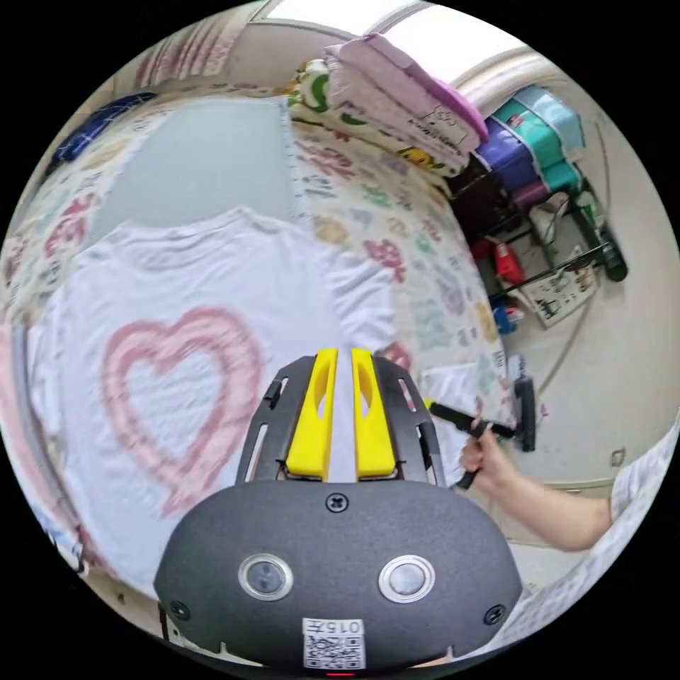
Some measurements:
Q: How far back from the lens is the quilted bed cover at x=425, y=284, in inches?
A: 23.6
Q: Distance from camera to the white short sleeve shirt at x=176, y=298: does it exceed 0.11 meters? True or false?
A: True
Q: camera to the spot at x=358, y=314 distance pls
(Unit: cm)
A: 44.3
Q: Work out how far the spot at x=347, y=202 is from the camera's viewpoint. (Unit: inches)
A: 19.5
